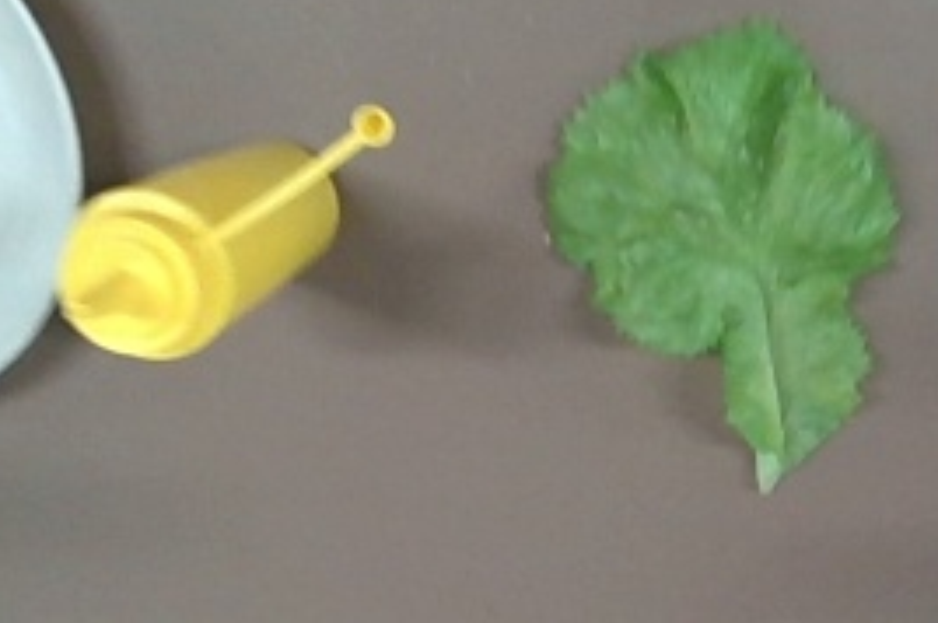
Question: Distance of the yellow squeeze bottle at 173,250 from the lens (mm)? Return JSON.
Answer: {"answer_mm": 358}

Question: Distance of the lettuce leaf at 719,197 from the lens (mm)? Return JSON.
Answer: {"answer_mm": 483}

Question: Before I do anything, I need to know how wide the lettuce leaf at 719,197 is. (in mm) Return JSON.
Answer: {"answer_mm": 140}

